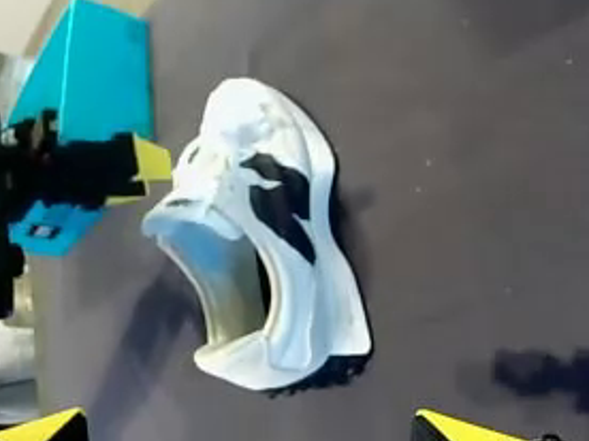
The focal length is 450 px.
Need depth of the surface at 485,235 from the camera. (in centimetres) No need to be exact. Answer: I'd say 28 centimetres.
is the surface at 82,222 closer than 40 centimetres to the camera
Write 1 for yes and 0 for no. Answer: 0
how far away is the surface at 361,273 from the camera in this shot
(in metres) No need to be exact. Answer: Close to 0.34 metres.
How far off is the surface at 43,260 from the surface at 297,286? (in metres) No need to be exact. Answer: I get 0.79 metres.
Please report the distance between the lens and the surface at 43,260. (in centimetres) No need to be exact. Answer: 87 centimetres.
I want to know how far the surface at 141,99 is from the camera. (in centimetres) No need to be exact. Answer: 61 centimetres from the camera.
